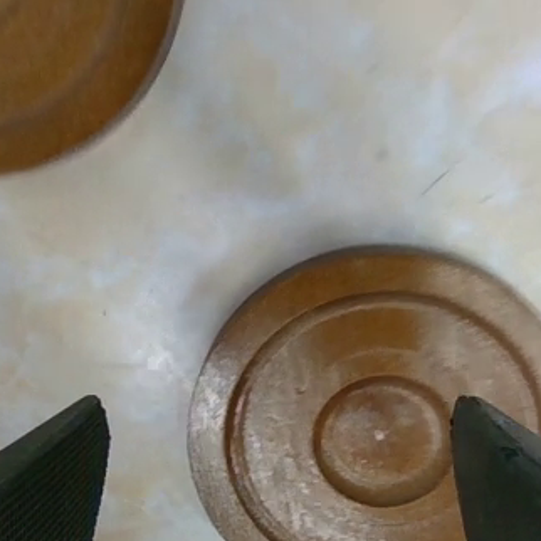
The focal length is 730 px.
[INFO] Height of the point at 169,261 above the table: 0.0 centimeters
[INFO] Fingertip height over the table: 5.9 centimeters
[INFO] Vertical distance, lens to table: 19.6 centimeters
